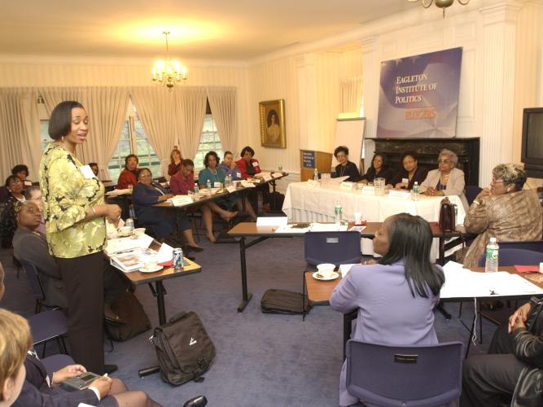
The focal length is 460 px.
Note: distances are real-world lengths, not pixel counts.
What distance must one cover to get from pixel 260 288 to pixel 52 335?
240 centimetres

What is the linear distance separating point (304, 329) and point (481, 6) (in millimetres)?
4914

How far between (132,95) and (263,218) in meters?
6.55

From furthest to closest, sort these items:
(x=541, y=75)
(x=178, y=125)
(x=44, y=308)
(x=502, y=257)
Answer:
(x=178, y=125)
(x=541, y=75)
(x=44, y=308)
(x=502, y=257)

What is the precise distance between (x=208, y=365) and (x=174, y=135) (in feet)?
25.9

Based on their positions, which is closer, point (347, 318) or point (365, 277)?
point (365, 277)

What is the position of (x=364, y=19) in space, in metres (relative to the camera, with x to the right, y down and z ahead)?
(1.47, -2.92, 7.35)

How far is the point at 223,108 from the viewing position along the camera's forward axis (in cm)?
1106

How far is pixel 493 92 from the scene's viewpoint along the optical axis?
6.15 meters

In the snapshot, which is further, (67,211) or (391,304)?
(67,211)

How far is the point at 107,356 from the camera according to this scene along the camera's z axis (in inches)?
144

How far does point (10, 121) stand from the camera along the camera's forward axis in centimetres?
888

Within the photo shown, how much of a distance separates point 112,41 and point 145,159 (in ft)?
10.1

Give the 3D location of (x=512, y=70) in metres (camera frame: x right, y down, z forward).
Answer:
(3.13, -1.73, 6.02)

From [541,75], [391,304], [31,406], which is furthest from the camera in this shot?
[541,75]

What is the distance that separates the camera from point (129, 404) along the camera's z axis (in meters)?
2.16

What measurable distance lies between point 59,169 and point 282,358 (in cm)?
205

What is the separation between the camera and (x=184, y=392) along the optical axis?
3.11 meters

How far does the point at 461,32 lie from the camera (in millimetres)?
6443

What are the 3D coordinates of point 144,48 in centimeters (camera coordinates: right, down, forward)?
(-241, -295, 882)

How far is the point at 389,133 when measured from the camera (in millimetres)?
7659

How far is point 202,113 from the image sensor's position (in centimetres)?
1081

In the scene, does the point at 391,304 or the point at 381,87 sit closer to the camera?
the point at 391,304
